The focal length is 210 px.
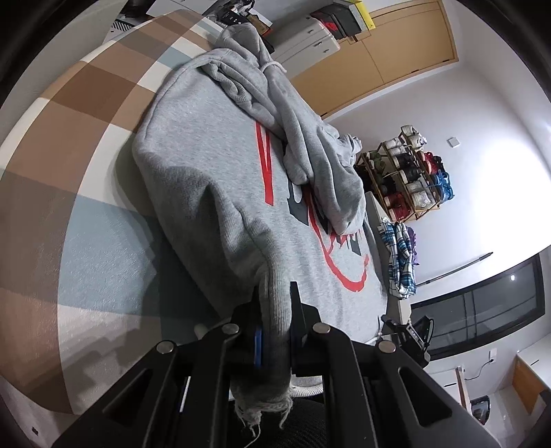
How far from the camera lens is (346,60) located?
1.449m

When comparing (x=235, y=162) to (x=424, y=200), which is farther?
(x=424, y=200)

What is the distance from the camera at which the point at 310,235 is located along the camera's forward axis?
0.308 m

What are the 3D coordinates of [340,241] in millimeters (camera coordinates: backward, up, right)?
(-387, -13, 123)

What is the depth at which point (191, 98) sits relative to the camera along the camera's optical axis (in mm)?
189

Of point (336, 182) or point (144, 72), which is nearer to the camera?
point (144, 72)

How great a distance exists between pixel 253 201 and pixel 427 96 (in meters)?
2.257

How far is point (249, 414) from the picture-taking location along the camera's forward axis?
3.09 inches

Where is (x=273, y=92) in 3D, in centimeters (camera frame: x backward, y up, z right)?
(-29.9, 23.3, -0.2)

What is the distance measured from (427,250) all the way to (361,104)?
1609 mm

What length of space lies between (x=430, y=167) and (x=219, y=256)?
1647 millimetres

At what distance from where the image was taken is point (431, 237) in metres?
1.332

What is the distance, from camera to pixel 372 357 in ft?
0.217

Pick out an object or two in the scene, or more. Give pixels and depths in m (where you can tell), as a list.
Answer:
- checked blanket [86,131]
- grey hoodie [220,165]: 0.207 m

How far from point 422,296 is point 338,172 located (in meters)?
1.553

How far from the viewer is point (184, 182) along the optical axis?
121 millimetres

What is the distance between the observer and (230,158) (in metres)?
0.225

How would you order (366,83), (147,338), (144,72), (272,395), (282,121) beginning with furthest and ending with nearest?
(366,83) → (282,121) → (144,72) → (147,338) → (272,395)
